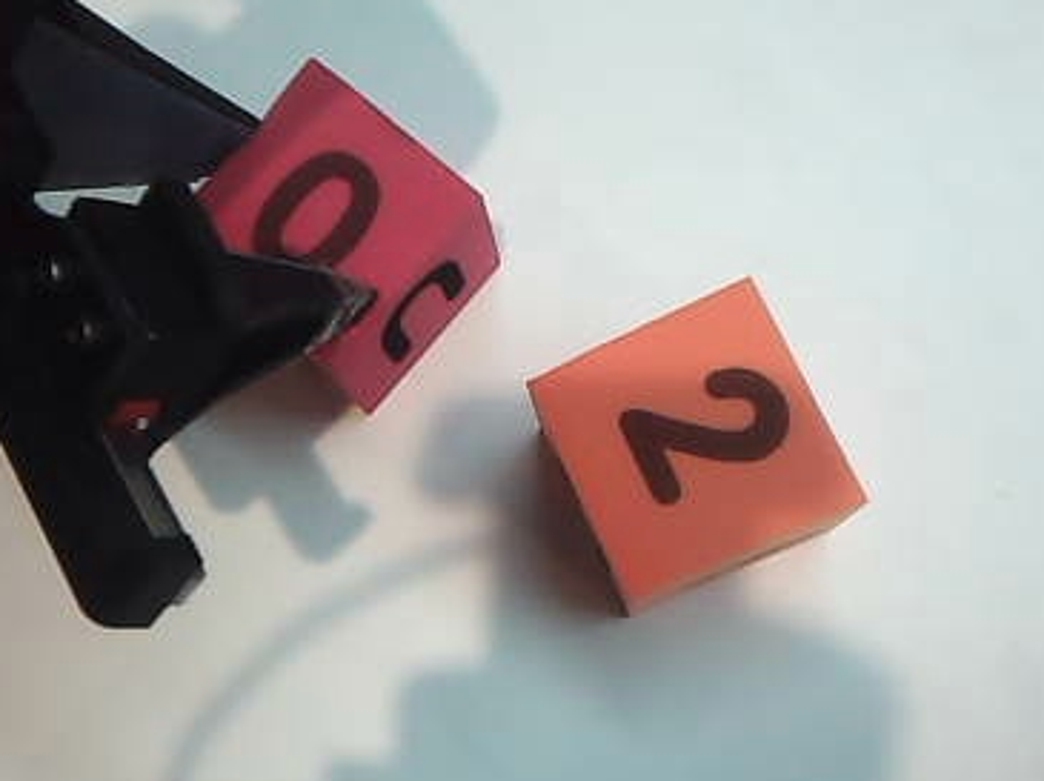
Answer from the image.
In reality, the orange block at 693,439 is 5.0 cm wide.
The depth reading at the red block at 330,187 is 28.5 cm.
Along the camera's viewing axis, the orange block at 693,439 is 26.2 cm out.
